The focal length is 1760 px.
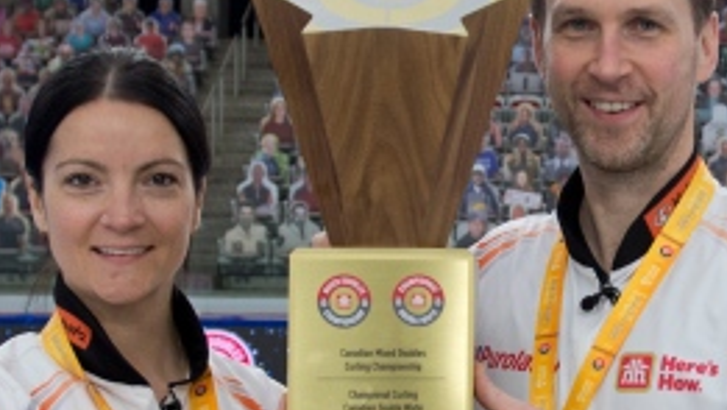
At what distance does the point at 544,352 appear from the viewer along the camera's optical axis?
2.29 metres

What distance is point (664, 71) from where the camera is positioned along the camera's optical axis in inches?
88.4

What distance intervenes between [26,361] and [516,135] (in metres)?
11.3

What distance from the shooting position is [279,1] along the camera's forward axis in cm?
205

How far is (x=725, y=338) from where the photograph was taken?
2.24m

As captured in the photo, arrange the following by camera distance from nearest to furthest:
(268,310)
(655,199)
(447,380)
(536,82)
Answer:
(447,380), (655,199), (268,310), (536,82)

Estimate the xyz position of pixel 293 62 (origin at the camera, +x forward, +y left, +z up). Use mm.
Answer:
(2066, 81, 165)

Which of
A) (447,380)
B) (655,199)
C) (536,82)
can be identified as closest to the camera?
(447,380)

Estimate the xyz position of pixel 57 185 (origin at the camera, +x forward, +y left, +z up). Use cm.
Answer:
(219, 38, 2)

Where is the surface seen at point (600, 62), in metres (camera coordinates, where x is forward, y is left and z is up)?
(2.24, -0.30, 0.18)

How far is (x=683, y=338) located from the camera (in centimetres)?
224

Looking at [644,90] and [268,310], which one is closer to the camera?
[644,90]

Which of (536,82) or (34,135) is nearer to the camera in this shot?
(34,135)

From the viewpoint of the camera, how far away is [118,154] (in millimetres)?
2164

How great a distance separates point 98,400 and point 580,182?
2.40 ft

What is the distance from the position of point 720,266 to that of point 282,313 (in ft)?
31.0

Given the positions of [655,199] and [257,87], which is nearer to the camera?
[655,199]

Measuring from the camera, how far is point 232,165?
1459cm

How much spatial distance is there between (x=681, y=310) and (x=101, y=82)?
0.79 meters

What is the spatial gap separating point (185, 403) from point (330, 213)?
332mm

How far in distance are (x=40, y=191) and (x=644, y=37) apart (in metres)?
0.79

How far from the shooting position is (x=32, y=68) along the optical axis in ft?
61.6

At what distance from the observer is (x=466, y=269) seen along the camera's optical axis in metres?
1.99
